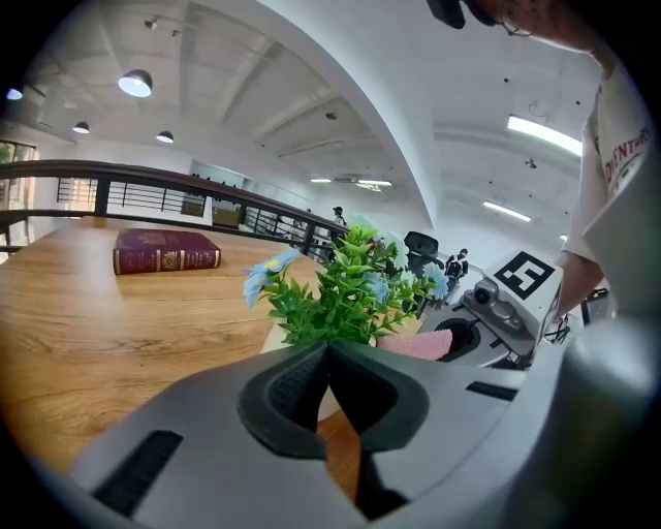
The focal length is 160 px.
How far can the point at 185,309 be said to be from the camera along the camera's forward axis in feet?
0.55

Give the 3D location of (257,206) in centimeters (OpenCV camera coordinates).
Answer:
(-39.9, -33.5, 81.8)

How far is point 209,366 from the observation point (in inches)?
4.61

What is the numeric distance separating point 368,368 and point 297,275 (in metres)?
0.42

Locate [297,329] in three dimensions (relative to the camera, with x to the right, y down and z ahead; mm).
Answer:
(-24, 52, 119)

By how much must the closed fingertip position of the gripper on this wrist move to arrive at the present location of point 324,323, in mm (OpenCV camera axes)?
(-10, -6, 10)

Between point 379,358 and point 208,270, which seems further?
point 208,270

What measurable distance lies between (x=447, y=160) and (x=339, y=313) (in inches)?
169.56

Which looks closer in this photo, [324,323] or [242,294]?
[324,323]

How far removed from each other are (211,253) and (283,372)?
33.4cm

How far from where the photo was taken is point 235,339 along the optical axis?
0.17 m

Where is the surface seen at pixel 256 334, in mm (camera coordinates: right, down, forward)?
(-95, 94, 189)

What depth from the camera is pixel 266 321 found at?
0.22m

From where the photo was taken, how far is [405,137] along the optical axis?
1.51 meters

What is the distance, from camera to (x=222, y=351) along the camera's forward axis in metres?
0.14

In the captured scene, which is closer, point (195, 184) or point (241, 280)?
point (241, 280)

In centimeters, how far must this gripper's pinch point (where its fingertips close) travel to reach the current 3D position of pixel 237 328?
15.4

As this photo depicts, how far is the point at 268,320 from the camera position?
22.6 cm

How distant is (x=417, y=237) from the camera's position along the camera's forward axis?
1230 millimetres

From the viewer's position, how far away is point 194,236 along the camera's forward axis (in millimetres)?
331

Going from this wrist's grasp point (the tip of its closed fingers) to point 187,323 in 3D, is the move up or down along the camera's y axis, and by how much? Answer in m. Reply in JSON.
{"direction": "down", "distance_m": 0.021}

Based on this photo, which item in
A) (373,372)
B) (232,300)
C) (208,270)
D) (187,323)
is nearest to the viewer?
(373,372)

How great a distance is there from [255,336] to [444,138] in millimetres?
3836

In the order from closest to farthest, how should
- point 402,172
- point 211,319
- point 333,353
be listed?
1. point 333,353
2. point 211,319
3. point 402,172

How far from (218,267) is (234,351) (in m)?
0.25

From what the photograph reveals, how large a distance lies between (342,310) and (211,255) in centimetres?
32.1

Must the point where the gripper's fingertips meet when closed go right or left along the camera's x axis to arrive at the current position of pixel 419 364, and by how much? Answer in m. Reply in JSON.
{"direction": "right", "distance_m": 0.036}
